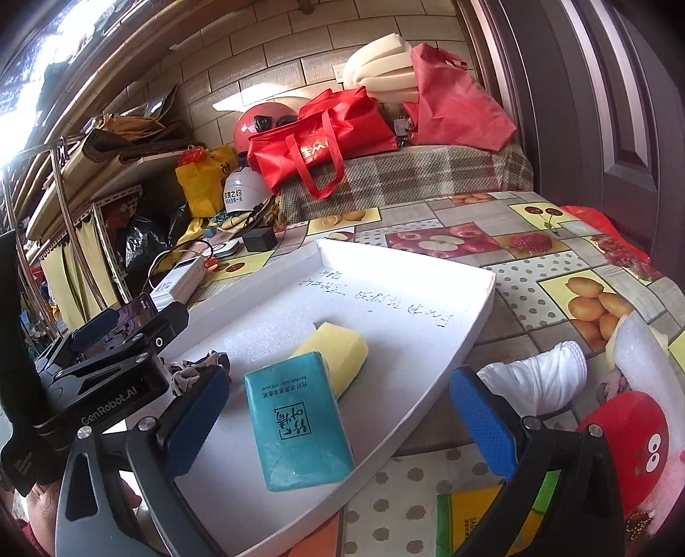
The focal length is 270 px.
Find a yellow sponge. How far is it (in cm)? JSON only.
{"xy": [343, 348], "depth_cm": 18.4}
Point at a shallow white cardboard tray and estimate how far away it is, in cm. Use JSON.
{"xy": [419, 310], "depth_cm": 24.8}
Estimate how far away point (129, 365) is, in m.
0.09
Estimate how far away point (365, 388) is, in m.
0.18
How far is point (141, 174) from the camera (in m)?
0.72
